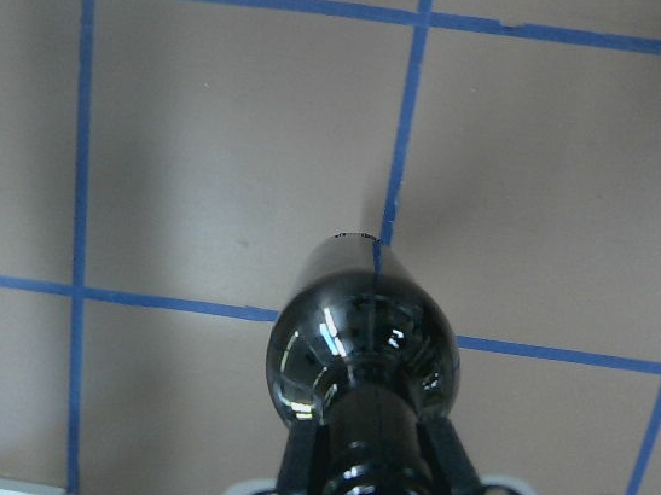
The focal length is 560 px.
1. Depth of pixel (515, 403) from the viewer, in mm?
Around 462 millimeters
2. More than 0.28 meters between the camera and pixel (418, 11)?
Yes
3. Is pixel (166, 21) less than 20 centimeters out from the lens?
No
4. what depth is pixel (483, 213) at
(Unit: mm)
Around 425 millimeters
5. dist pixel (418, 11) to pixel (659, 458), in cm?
Around 41 centimeters
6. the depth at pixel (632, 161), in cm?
Around 41 centimeters
